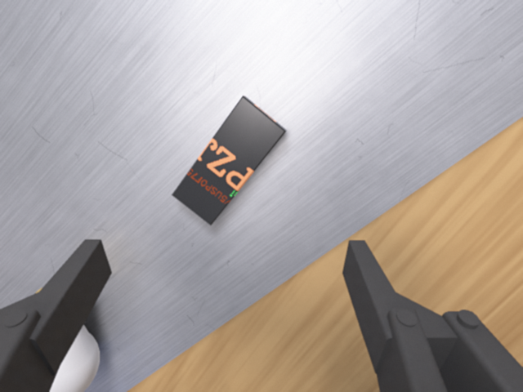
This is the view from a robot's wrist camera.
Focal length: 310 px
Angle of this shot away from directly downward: 17°
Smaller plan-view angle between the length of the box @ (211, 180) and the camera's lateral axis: 52°
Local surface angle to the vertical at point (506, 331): 90°
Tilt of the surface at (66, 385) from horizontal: 50°
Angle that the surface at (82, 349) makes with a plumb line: 3°
